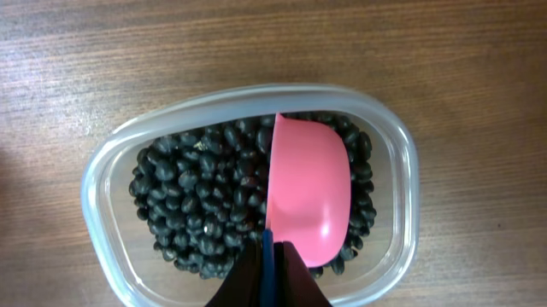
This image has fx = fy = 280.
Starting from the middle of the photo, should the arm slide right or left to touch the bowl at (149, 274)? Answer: left
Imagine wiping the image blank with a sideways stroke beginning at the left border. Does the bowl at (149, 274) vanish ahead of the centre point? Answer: yes
